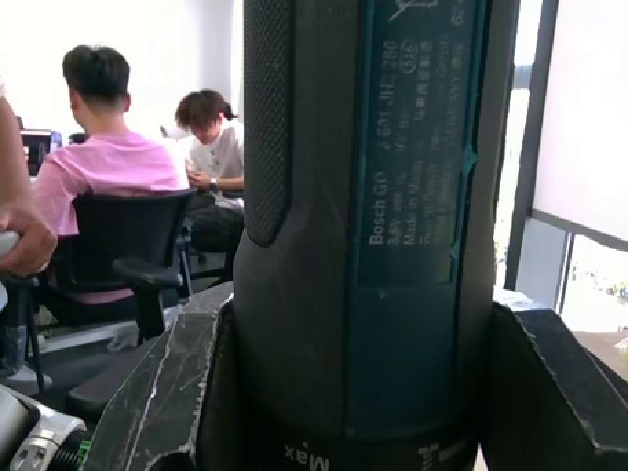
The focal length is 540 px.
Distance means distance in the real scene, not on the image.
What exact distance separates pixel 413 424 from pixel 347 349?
15 millimetres

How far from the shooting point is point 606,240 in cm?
119.1

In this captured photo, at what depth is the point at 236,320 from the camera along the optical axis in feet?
0.26

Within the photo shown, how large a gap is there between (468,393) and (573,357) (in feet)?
0.05

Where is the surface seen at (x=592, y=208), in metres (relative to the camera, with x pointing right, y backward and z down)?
(0.640, -1.232, -0.061)

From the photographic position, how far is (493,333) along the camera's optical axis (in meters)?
0.08

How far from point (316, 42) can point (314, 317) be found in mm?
33

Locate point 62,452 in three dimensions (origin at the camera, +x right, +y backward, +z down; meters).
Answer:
(-0.142, -0.304, 0.122)

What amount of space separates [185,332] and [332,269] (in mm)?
23

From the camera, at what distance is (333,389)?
0.231ft

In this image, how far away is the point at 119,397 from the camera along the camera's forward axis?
0.07 metres

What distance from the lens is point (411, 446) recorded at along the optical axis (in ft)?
0.24

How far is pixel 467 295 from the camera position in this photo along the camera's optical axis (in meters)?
0.07

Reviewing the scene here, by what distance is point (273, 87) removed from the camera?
0.209 ft

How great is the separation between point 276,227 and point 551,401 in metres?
0.04

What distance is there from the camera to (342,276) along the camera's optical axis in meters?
0.07

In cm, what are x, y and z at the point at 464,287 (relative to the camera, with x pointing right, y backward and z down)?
(1.9, -6.9, 0.7)
